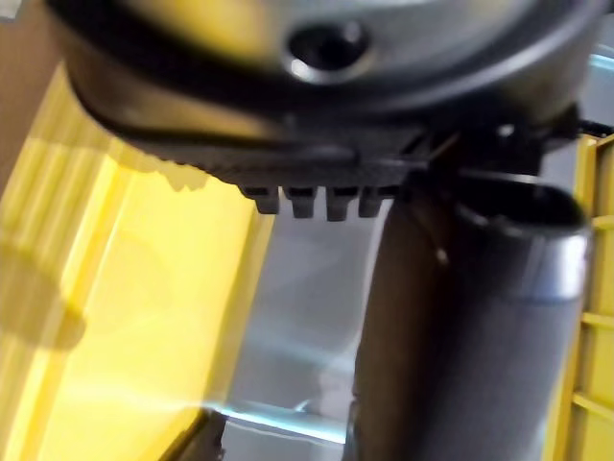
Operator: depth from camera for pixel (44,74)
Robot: It's about 0.125 metres away.
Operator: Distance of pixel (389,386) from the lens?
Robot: Somewhere near 0.063 metres.
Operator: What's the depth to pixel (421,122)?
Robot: Roughly 0.049 metres.
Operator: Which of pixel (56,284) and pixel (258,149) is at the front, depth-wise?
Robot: Should be pixel (258,149).
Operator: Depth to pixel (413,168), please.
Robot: Approximately 0.060 metres.
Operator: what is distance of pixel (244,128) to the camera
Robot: It's about 0.050 metres away.
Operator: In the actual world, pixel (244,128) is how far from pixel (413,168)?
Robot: That's roughly 0.035 metres.
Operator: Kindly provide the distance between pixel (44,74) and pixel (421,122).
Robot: ~0.170 metres
